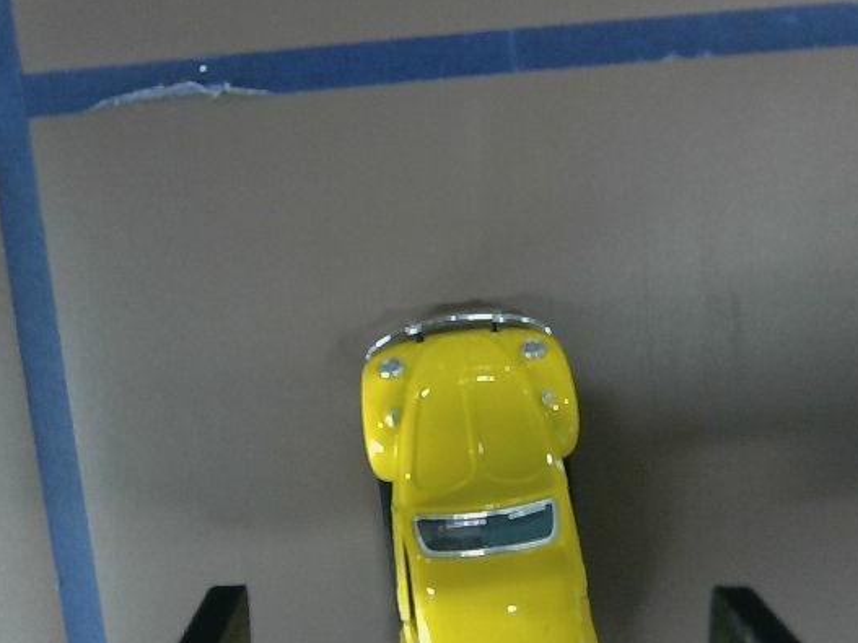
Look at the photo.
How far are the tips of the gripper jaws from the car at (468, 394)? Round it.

I'd put it at 5 cm.

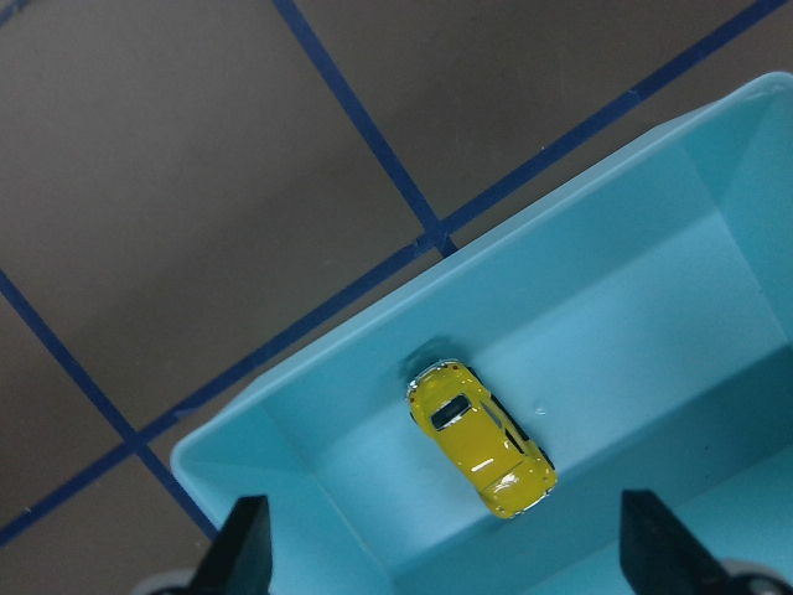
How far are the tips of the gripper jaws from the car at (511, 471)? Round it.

I'd put it at 19 cm.

